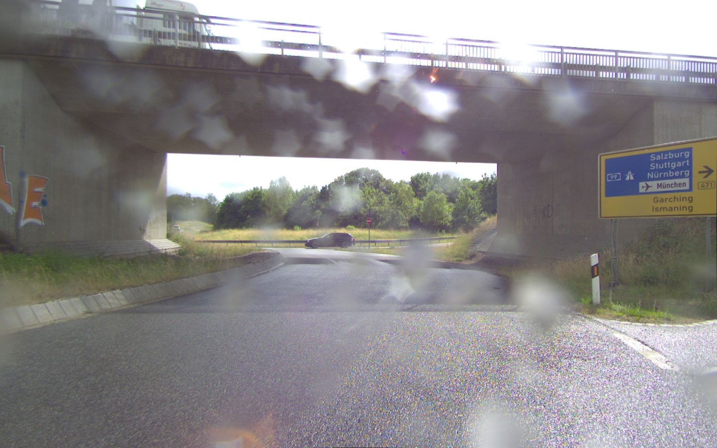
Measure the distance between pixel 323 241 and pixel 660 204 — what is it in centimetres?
2932

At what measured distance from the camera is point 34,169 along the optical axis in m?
11.1

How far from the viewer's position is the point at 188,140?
57.4ft

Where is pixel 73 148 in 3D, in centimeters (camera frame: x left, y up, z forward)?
(1016, 266, 1298)

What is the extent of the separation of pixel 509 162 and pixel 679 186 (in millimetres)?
14592

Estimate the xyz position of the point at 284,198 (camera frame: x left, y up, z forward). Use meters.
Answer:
(16.38, 5.79, 78.44)

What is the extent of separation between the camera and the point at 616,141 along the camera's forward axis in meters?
15.3

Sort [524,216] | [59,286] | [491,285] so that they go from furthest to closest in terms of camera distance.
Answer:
[524,216] → [491,285] → [59,286]

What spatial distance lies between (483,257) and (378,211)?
147 feet

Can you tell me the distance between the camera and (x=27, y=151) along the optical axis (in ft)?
35.5

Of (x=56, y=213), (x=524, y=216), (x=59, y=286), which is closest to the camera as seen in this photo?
(x=59, y=286)

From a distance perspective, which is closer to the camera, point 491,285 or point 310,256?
point 491,285

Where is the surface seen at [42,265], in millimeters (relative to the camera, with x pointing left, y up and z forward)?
(7060, -830, 8142)

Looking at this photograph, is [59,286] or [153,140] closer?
[59,286]

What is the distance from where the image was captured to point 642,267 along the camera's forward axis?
11.0 metres

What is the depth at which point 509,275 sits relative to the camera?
11.9 meters

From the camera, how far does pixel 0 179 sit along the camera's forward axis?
34.0ft

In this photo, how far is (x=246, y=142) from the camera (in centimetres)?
1808

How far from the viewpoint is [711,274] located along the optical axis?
32.7 ft

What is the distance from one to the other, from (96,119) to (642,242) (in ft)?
63.7

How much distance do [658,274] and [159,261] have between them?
552 inches

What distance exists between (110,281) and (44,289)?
108 centimetres

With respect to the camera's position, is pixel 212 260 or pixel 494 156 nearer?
pixel 212 260
